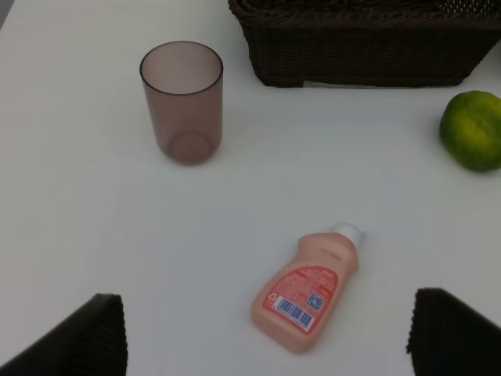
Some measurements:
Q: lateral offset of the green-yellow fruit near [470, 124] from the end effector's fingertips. 0.202 metres to the right
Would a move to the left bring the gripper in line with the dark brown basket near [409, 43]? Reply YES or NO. NO
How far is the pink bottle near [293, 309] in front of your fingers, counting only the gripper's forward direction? 0.188 metres
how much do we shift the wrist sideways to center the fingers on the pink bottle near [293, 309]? 0.027 metres to the right
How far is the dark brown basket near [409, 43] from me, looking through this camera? 0.473 metres
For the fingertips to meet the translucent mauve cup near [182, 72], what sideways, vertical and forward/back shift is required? 0.068 metres to the left / 0.005 metres up / 0.343 metres forward
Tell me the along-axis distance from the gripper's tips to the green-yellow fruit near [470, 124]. 0.335 metres
